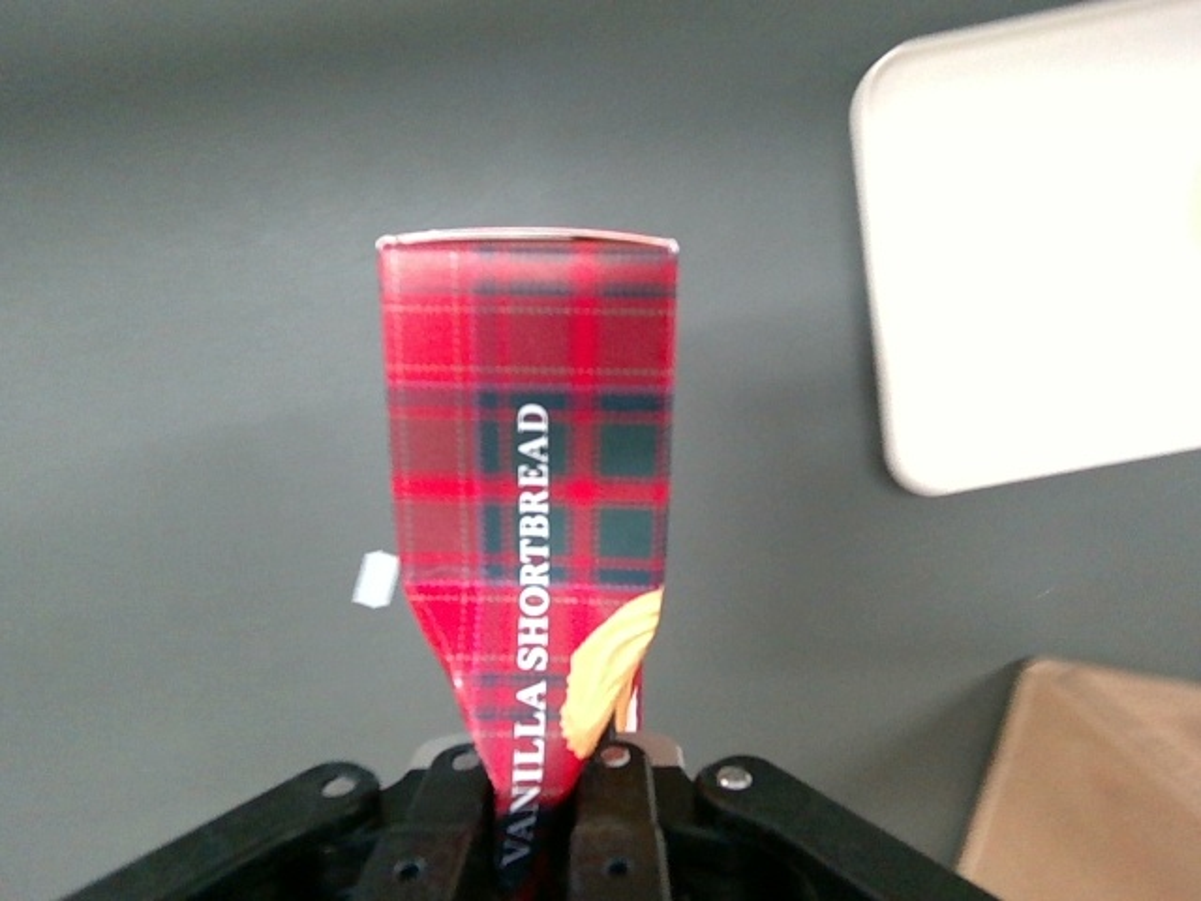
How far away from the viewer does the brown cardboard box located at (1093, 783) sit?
The brown cardboard box located at (1093, 783) sits about 42.5 cm away.

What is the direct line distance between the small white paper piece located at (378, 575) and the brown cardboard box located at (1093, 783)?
About 45.6 cm, straight-line.

